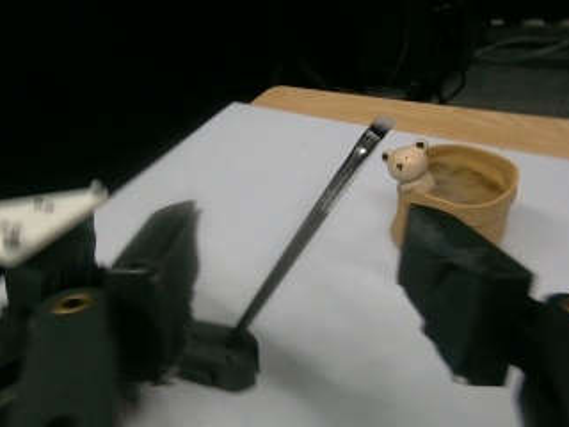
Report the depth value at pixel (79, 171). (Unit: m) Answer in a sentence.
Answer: Relative to the camera, pixel (79, 171) sits at a depth of 0.974 m.
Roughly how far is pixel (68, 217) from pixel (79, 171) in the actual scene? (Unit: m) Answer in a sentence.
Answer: The Euclidean distance from pixel (68, 217) to pixel (79, 171) measures 0.905 m.
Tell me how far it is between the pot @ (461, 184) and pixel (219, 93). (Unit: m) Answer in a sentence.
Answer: From the pot @ (461, 184) to pixel (219, 93) it is 1.188 m.
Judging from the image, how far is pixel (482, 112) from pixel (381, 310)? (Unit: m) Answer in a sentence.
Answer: distance from pixel (482, 112) to pixel (381, 310) is roughly 0.319 m
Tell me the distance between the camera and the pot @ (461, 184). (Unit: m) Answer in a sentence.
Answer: Seen from the camera, the pot @ (461, 184) lies at a depth of 0.320 m.
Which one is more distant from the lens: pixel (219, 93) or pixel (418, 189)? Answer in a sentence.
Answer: Ranking pixel (219, 93) and pixel (418, 189) by depth, the farther comes out as pixel (219, 93).
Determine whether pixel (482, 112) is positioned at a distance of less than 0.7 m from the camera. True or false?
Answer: True.
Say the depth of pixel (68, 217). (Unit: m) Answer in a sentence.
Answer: Pixel (68, 217) appears at a camera distance of 0.185 m.
